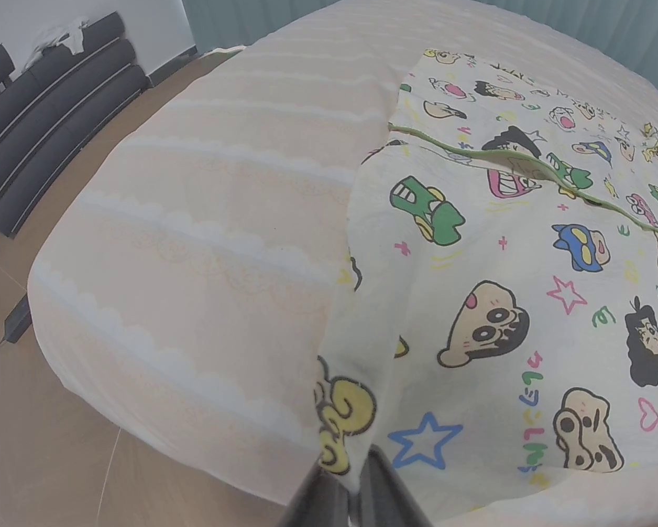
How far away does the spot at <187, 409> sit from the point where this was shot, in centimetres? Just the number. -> 12.0
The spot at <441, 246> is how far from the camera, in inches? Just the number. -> 5.3
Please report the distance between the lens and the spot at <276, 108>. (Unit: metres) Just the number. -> 0.250
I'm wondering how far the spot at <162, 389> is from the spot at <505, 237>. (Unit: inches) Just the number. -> 8.2
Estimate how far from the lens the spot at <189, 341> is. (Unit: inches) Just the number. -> 5.2
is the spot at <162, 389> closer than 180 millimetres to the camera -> yes
